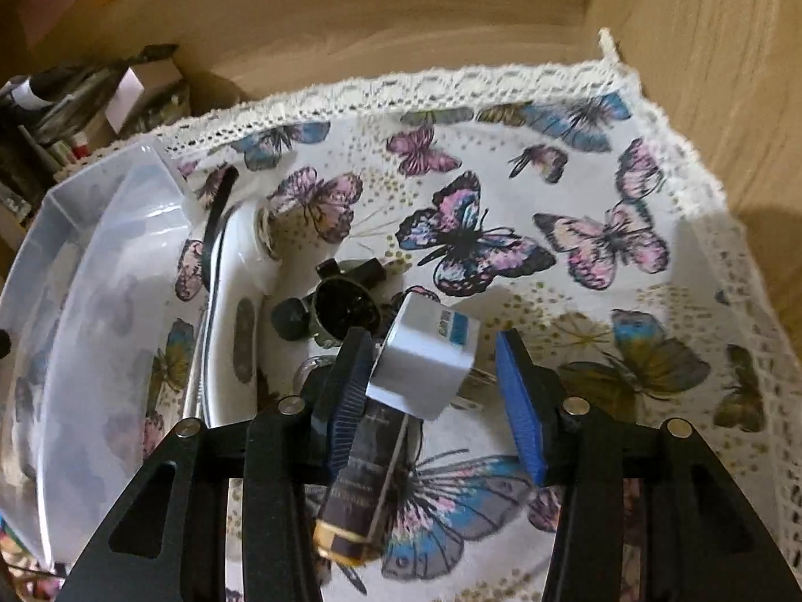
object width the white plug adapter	0.029 metres
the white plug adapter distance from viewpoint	0.109 metres
